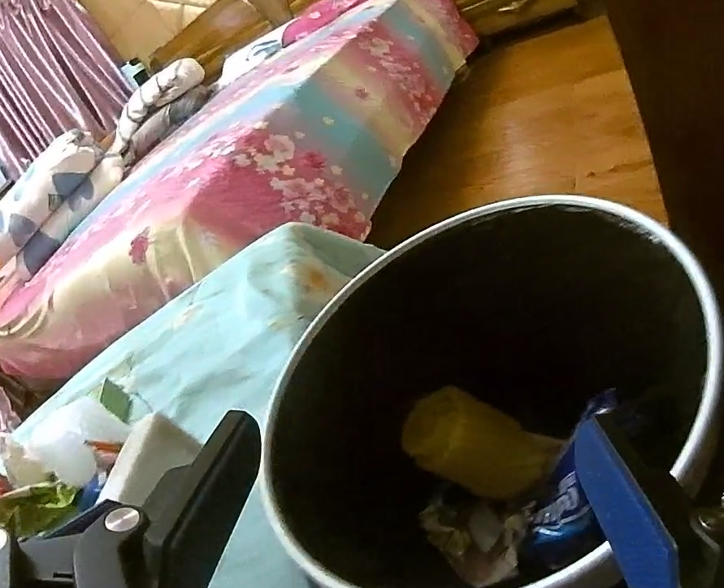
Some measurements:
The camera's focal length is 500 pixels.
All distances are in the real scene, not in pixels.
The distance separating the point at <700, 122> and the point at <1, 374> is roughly two hundred eighty-three centimetres.
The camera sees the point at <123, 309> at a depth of ninety-four centimetres.
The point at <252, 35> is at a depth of two hundred forty-seven centimetres.
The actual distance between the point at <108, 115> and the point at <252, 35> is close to one hundred seventeen centimetres.
